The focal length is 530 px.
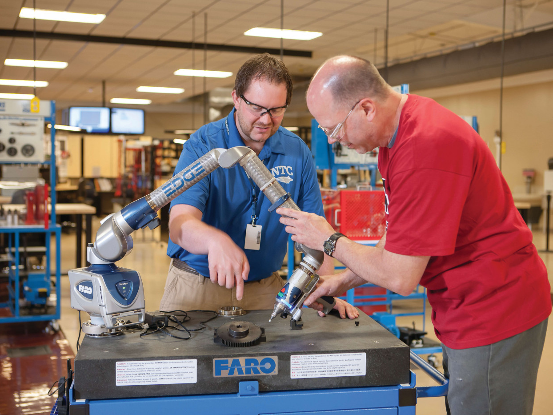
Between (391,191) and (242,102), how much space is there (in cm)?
69

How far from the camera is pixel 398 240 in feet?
3.88

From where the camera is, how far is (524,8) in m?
7.77

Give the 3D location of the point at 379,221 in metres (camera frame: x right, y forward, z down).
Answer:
(0.76, 3.89, 0.10)

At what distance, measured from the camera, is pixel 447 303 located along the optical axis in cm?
131

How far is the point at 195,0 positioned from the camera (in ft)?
22.2

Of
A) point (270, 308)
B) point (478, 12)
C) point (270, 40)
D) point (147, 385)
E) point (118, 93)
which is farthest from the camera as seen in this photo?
point (118, 93)

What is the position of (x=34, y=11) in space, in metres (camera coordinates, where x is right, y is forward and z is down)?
(-2.88, 6.40, -2.33)

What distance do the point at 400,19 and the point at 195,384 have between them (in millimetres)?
7504

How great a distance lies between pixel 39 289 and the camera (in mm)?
5141

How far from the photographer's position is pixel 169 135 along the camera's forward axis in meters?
21.2

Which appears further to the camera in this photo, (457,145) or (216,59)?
(216,59)

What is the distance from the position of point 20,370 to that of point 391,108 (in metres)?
3.66

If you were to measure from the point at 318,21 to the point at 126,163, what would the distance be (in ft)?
28.5

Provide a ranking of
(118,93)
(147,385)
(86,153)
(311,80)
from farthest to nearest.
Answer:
1. (86,153)
2. (118,93)
3. (311,80)
4. (147,385)

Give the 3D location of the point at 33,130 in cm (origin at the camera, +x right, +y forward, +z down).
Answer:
(-227, 502, -72)

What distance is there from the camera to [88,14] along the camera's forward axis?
7.35m

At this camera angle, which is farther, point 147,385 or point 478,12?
point 478,12

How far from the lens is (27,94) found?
1481 cm

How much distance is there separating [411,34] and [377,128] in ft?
29.6

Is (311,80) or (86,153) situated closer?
(311,80)

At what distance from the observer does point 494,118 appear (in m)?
13.4

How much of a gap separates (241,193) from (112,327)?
670 mm
